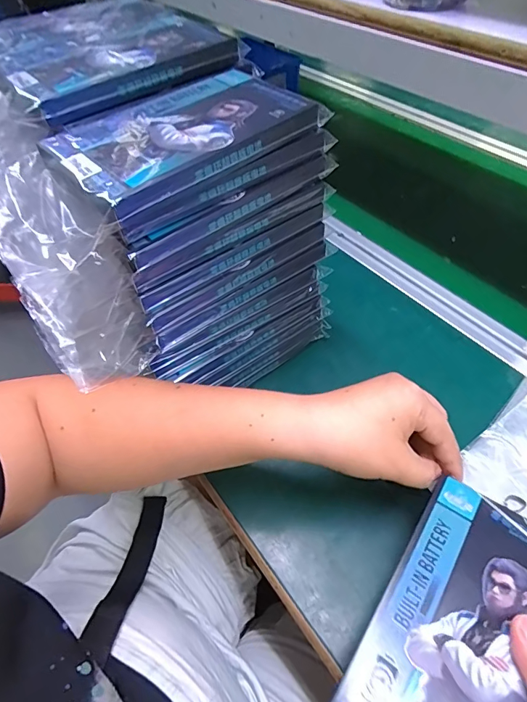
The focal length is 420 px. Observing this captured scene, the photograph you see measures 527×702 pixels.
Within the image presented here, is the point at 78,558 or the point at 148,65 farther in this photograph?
the point at 78,558

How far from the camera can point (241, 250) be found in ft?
1.01

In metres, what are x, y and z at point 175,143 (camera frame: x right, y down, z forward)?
(-0.056, -0.131, 0.263)

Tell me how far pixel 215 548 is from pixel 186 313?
26.7 cm

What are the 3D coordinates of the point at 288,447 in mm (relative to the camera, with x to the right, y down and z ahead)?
(16, 61, 264)

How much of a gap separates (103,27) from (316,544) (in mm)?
471

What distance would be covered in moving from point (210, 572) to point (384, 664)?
0.792 feet

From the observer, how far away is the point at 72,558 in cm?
43.2

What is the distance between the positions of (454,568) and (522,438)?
151 mm

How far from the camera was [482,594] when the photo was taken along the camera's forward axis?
9.80 inches

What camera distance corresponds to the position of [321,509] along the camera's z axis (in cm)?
33.8

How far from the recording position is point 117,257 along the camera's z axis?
0.847ft

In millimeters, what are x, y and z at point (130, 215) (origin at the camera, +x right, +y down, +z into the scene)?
(-75, -76, 235)

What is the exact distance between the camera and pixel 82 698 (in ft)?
0.58

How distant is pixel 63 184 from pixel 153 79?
105 mm

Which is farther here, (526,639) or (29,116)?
(29,116)

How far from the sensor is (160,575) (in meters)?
0.41

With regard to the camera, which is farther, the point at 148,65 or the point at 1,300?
the point at 1,300

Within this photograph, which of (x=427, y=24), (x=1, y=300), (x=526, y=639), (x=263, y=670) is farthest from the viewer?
(x=1, y=300)

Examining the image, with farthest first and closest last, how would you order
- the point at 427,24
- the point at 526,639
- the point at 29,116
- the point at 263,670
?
the point at 263,670
the point at 427,24
the point at 29,116
the point at 526,639

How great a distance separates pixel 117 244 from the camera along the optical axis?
254mm

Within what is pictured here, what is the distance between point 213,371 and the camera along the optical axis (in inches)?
14.05

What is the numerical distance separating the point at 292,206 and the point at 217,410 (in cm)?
16.3
